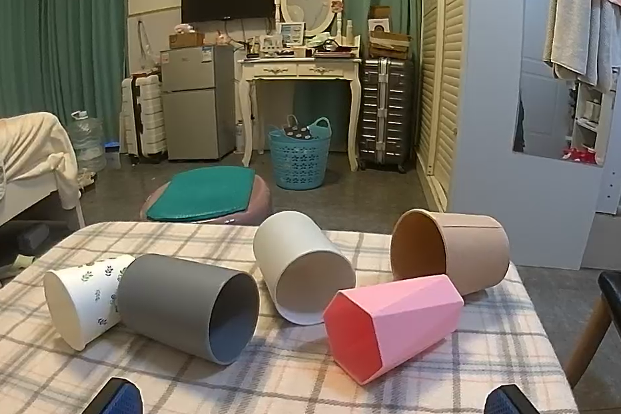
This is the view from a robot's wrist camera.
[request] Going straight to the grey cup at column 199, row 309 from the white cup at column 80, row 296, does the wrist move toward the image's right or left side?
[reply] Right.
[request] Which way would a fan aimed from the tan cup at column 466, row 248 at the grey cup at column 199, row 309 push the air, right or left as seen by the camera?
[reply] Left.
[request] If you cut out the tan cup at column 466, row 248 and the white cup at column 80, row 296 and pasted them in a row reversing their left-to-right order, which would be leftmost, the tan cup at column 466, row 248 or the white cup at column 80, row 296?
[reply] The tan cup.
